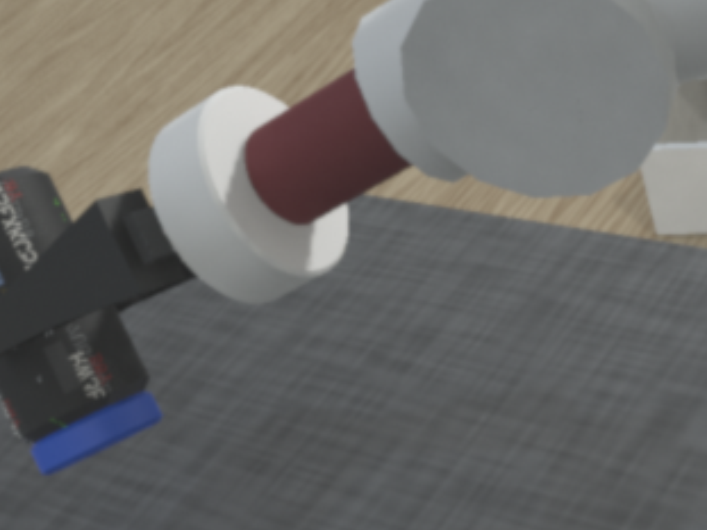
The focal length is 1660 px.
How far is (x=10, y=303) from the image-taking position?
2.308 ft

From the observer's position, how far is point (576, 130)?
56.4 centimetres

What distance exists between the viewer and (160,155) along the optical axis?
26.14 inches

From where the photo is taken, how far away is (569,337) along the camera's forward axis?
812 mm

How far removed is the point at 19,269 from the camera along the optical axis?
0.732 metres
